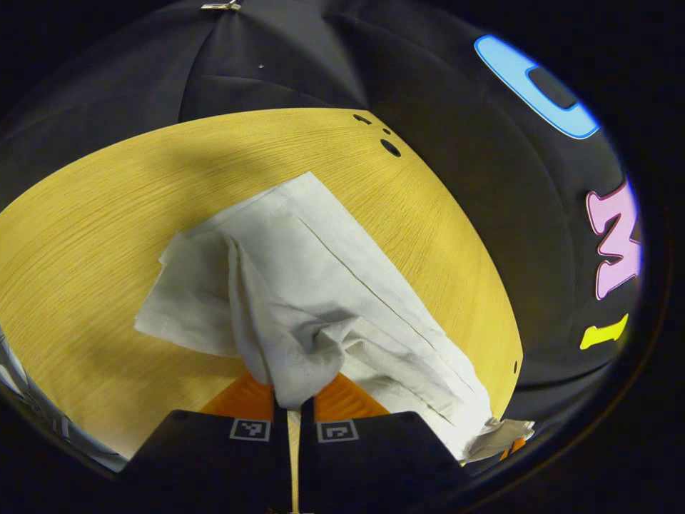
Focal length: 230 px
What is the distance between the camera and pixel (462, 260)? 34.9 cm
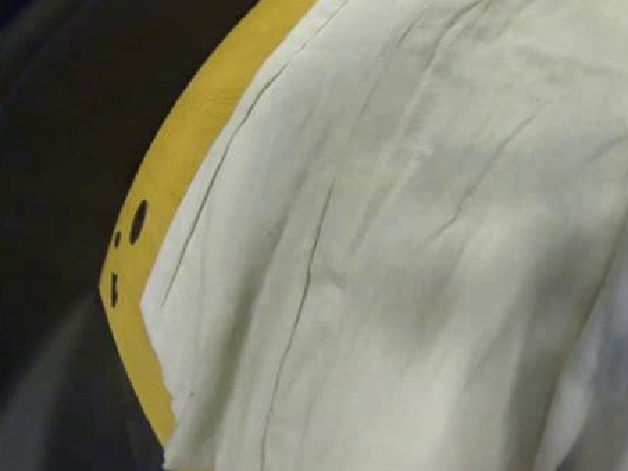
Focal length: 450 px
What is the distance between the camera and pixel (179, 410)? 29.8 cm
